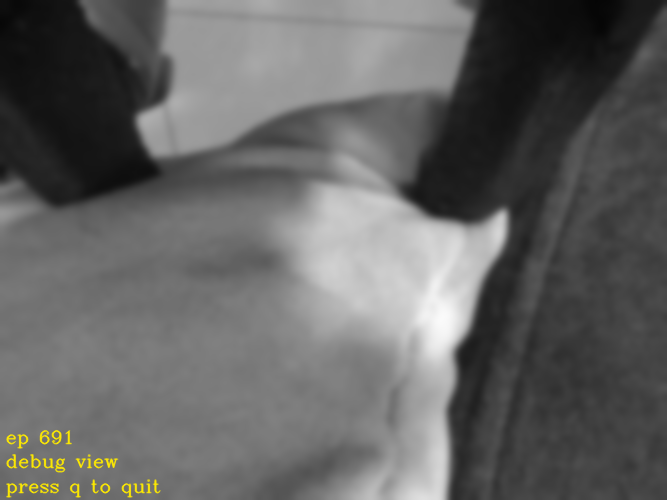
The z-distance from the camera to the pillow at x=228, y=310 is 2.4in.
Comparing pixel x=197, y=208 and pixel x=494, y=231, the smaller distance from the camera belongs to pixel x=197, y=208.
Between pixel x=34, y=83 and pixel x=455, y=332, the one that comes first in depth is pixel x=34, y=83.
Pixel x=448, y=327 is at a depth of 3.2in.
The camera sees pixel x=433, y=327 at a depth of 3.1in.
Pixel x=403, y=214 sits 3.2in from the camera.
